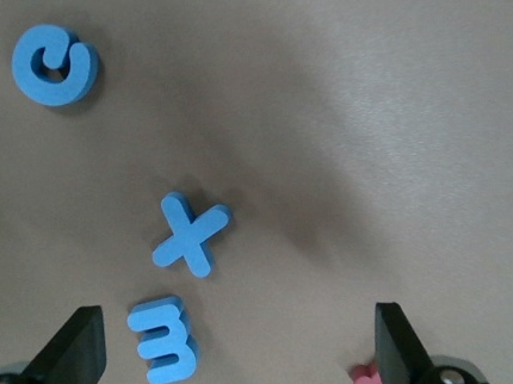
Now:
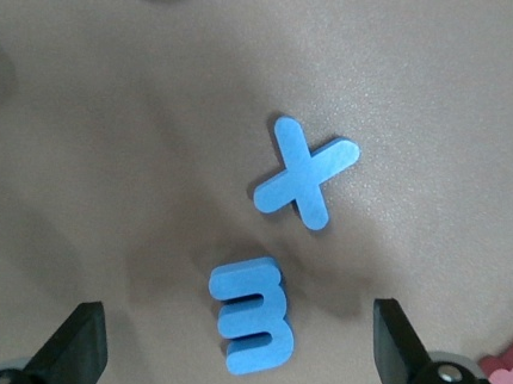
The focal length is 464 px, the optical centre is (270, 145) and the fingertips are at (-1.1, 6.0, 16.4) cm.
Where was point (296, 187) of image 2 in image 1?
[182, 247]
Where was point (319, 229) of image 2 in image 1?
[204, 276]
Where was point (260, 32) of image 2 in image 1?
[148, 132]
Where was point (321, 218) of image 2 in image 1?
[204, 269]
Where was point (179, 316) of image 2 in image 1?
[114, 342]
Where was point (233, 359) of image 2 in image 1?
[152, 374]
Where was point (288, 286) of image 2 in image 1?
[191, 318]
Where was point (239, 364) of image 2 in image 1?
[156, 377]
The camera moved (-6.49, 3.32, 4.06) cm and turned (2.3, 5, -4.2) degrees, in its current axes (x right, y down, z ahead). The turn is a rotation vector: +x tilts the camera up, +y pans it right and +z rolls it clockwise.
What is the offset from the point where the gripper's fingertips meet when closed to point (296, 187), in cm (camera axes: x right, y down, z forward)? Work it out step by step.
Same point in image 1: (182, 247)
Lens distortion: small
With the camera's turn undone = (182, 247) rotated by (-2.3, -5, 4.2) degrees = (130, 261)
Shift in x = 130 - 296 = -166 px
Pixels from centre = 130 - 270 = -140 px
Depth = (focal length * move right - pixels from centre * move ahead) / shift = (464 * (-6.49) - (-140) * 4.06) / (-166) = (-3011.36 - (-568.4)) / (-166) = -2442.96 / (-166) = 14.7 cm
Right of the camera = (x - centre x) * depth / focal length = (296 - 270) * 14.7 / 464 = 0.8 cm
Down from the camera = (y - centre y) * depth / focal length = (187 - 145) * 14.7 / 464 = 1.3 cm
From the fingertips = (right, down, depth) - fingertips = (0.8, 1.3, 14.7) - (-1.1, 6.0, 16.4) = (1.9, -4.7, -1.7) cm
If I closed now, would that point be between the fingertips? no
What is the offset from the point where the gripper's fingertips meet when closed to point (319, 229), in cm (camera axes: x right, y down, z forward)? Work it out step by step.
Same point in image 1: (204, 276)
Lens distortion: small
With the camera's turn undone = (204, 276) rotated by (-2.3, -5, 4.2) degrees = (151, 292)
Shift in x = 151 - 319 = -168 px
Pixels from centre = 151 - 270 = -119 px
Depth = (focal length * move right - pixels from centre * move ahead) / shift = (464 * (-6.49) - (-119) * 4.06) / (-168) = (-3011.36 - (-483.14)) / (-168) = -2528.22 / (-168) = 15.0 cm
Right of the camera = (x - centre x) * depth / focal length = (319 - 270) * 15.0 / 464 = 1.6 cm
Down from the camera = (y - centre y) * depth / focal length = (229 - 145) * 15.0 / 464 = 2.7 cm
From the fingertips = (right, down, depth) - fingertips = (1.6, 2.7, 15.0) - (-1.1, 6.0, 16.4) = (2.7, -3.3, -1.4) cm
If I closed now, would that point be between the fingertips? no
